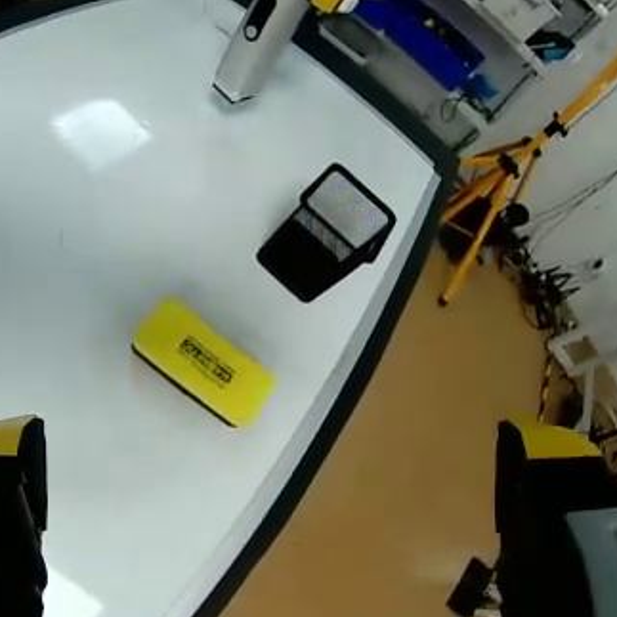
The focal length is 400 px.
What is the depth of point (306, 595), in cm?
85.7
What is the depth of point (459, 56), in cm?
149.7
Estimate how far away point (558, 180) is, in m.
1.93
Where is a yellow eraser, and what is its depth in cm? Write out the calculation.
Pixel: (205, 365)
Endpoints: (147, 319), (259, 408)
Size in the image = sqrt((259 - 147)^2 + (408 - 319)^2) = 143 px
Real size: about 10.8 cm
Distance from the camera = focal length * real size / size in the image = 400 * 10.8 / 143 = 30.2 cm
